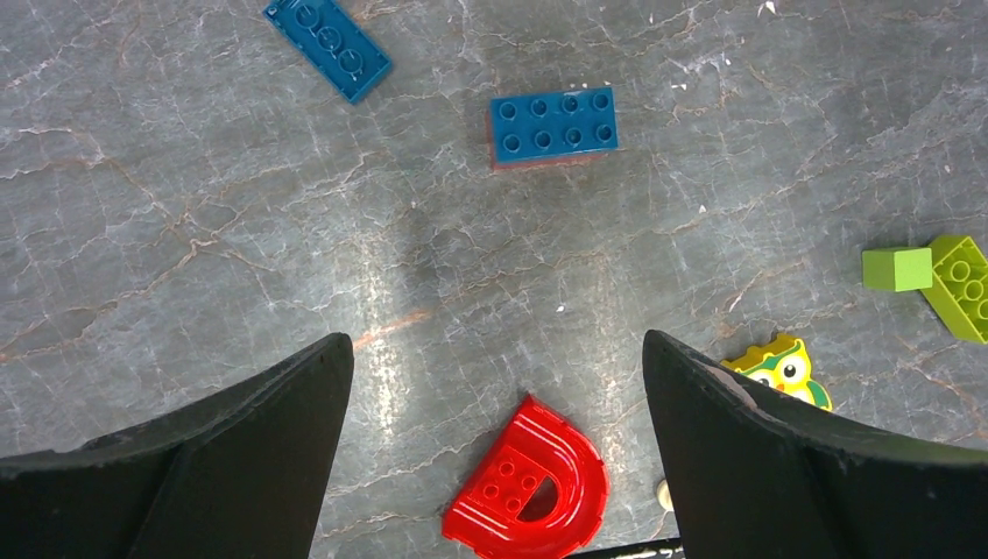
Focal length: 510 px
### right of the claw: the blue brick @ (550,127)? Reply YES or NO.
YES

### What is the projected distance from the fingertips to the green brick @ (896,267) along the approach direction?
11.4 cm

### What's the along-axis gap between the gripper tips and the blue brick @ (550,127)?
14.3 cm

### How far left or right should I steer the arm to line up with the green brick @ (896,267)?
24.0 cm right

